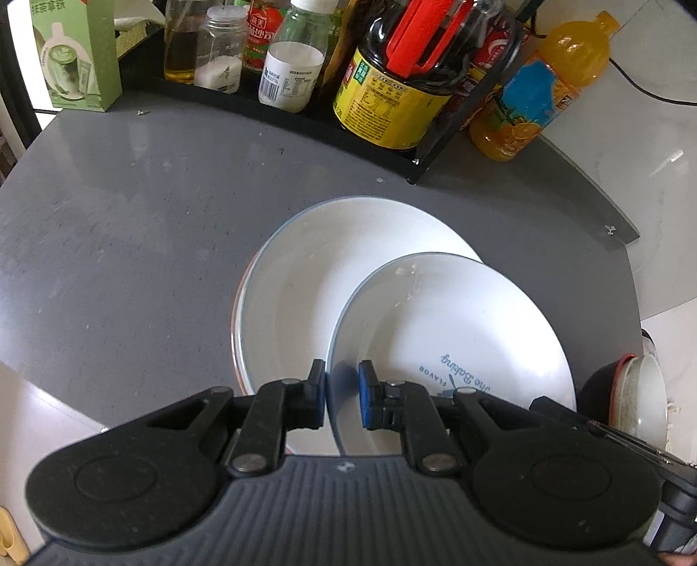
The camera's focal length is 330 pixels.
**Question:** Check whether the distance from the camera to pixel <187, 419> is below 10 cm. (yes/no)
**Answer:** yes

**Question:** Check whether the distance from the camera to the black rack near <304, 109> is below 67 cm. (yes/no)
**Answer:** yes

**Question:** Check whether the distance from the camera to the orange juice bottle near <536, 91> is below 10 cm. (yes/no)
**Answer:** no

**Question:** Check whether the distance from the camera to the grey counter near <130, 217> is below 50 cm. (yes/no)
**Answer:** yes

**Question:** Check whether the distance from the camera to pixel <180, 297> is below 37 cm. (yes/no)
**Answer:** yes

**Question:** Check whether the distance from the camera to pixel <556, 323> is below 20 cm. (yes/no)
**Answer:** no

